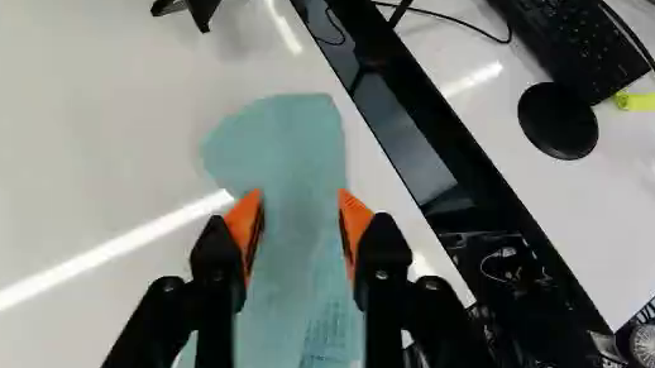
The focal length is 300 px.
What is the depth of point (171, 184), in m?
0.298
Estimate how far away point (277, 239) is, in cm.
27.3
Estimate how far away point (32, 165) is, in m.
0.298
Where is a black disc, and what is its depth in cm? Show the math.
Pixel: (558, 122)
Endpoints: (521, 98), (593, 146)
Size in pixels = √((593 − 521)² + (146 − 98)²) = 87 px
Physical size ≈ 8.9 cm
Depth = focal length × physical size ÷ size in pixels = 300 × 8.9 ÷ 87 = 30.7 cm
